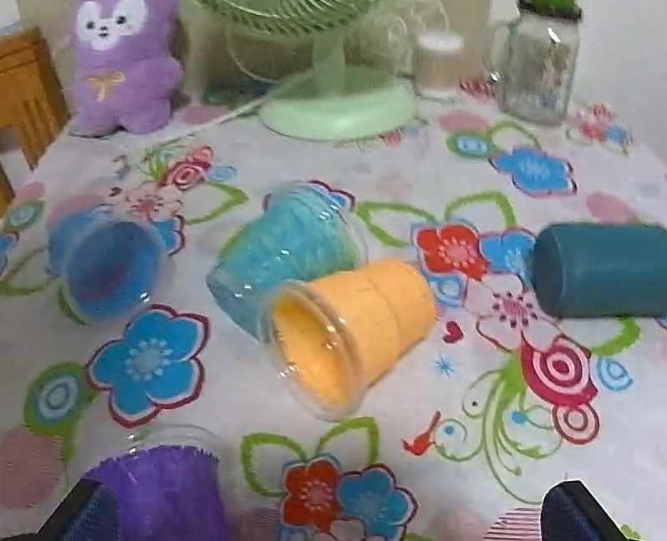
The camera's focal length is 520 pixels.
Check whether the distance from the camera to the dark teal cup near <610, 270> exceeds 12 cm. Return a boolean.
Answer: true
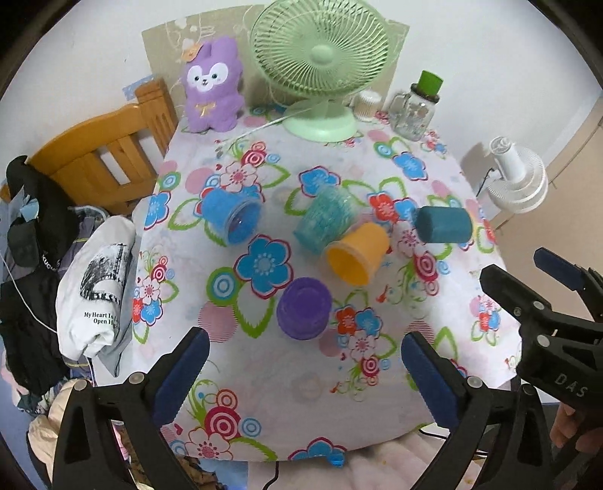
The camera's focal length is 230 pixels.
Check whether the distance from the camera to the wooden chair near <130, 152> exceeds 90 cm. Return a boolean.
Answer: false
